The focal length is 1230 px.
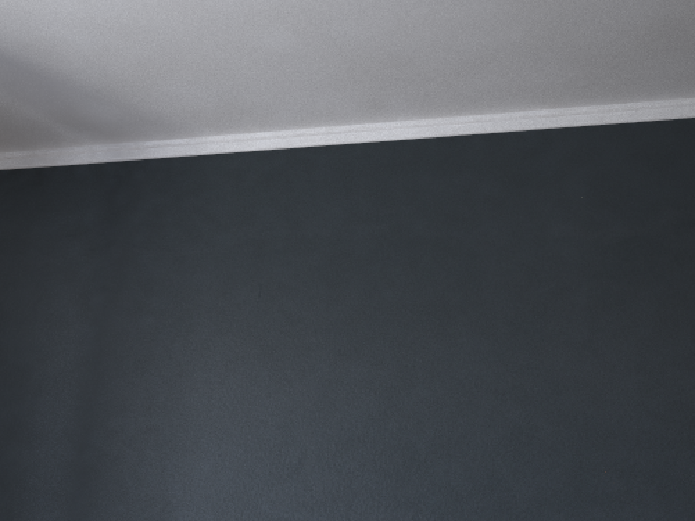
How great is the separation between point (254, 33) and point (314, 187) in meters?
0.56

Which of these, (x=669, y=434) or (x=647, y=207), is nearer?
(x=669, y=434)

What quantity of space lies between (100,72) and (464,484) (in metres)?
1.55

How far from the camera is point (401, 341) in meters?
3.47

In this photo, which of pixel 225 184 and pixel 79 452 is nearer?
pixel 79 452

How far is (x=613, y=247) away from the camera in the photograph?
3.50 m

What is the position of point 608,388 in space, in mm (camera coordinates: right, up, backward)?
(683, -340, -3323)

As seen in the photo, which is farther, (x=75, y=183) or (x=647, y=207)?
(x=75, y=183)

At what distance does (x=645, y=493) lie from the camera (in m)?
3.19

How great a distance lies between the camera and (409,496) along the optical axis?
3.27 meters

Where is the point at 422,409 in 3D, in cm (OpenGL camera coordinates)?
(20, -41, -337)

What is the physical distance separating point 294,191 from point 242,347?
0.52 meters

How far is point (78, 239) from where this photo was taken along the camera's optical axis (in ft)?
12.4

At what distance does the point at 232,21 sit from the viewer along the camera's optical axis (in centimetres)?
333

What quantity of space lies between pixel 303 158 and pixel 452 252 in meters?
0.57

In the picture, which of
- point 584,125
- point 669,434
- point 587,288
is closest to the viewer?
point 669,434

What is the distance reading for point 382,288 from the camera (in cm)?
355

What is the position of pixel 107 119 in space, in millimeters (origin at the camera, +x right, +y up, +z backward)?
(-740, 436, -3768)

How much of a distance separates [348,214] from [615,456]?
104 centimetres

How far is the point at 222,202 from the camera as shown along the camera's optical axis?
12.3 feet

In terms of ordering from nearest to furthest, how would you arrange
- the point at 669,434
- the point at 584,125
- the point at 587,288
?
1. the point at 669,434
2. the point at 587,288
3. the point at 584,125

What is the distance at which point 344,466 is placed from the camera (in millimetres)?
3332

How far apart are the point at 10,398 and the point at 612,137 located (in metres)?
1.91
